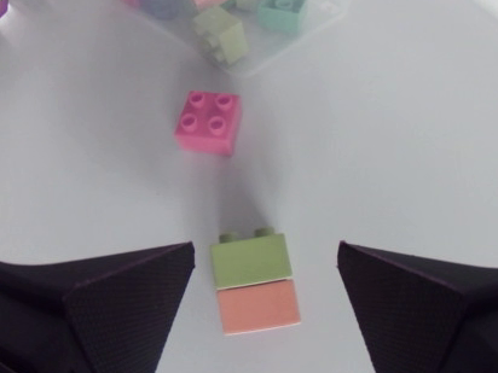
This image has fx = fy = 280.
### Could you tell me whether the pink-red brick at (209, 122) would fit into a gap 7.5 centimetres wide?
yes

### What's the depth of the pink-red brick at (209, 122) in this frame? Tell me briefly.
14.2 centimetres from the camera.

